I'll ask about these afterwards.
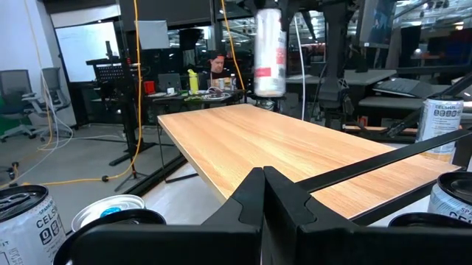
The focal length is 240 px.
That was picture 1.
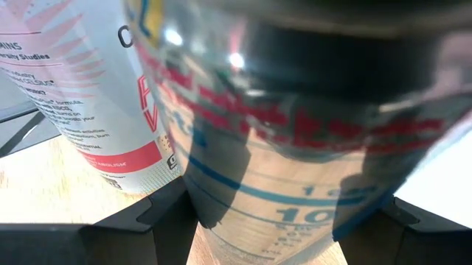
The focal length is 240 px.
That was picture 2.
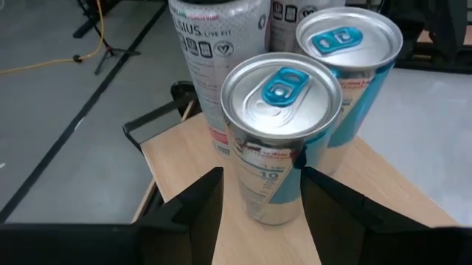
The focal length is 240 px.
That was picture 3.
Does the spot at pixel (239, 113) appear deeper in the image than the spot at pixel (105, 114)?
No.
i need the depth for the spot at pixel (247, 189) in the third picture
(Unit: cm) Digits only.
14.6
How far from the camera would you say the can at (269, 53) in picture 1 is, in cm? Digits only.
42.9
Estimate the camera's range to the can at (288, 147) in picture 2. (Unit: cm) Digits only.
5.1
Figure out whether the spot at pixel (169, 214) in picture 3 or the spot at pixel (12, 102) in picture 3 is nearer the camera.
spot at pixel (169, 214) in picture 3
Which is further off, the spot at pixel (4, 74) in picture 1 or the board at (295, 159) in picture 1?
spot at pixel (4, 74) in picture 1
